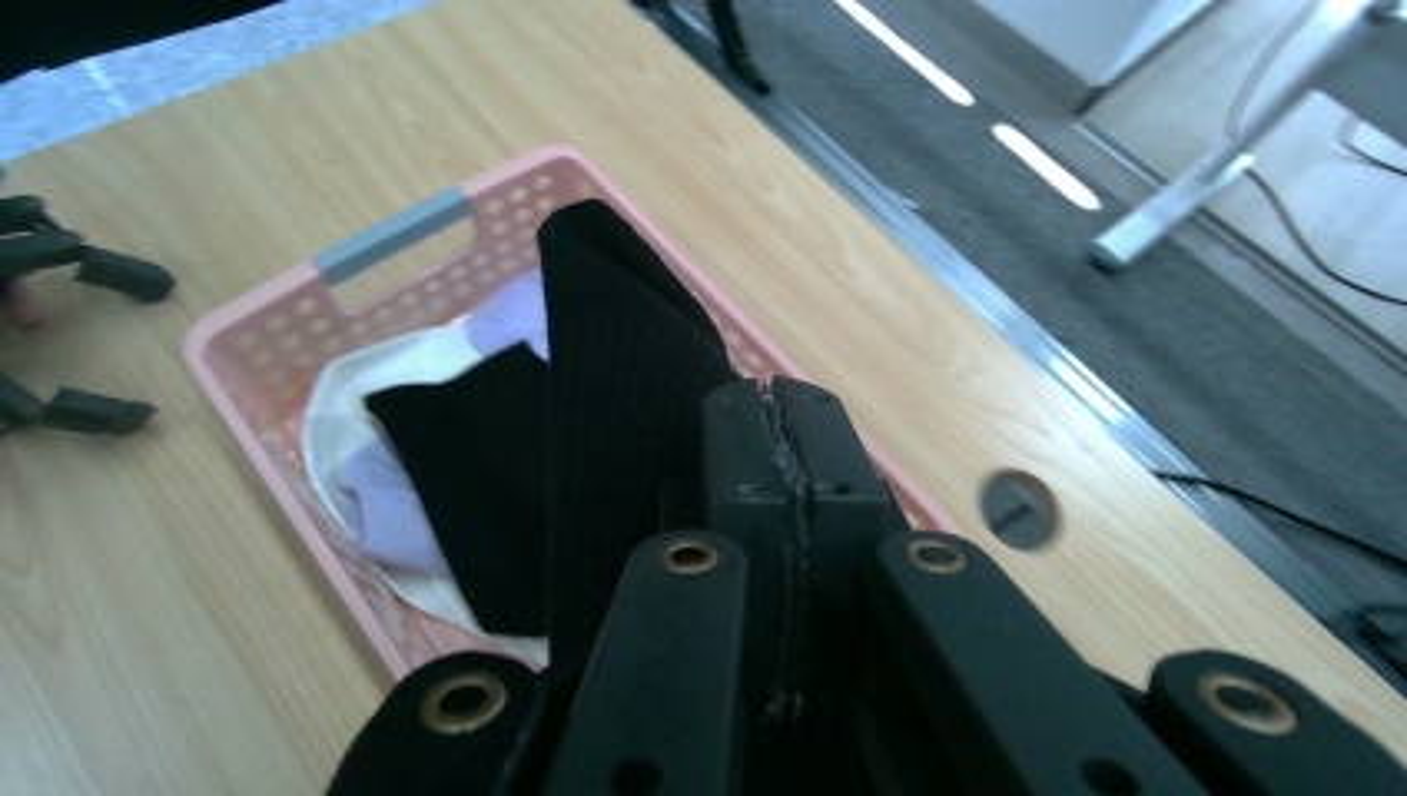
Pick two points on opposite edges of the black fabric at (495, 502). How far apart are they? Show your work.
Physical size ~ 13.3 cm
Endpoints: (454, 381), (539, 632)
Size in the image = sqrt((539 - 454)**2 + (632 - 381)**2) = 265 px
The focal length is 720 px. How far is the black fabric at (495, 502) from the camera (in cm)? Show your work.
Depth = focal length * physical size / size in the image = 720 * 13.3 / 265 = 36.1 cm
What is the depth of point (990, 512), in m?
0.41
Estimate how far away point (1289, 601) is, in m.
0.40
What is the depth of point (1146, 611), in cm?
39.2
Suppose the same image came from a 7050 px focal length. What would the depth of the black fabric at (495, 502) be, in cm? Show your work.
Depth = focal length * physical size / size in the image = 7050 * 13.3 / 265 = 353.8 cm
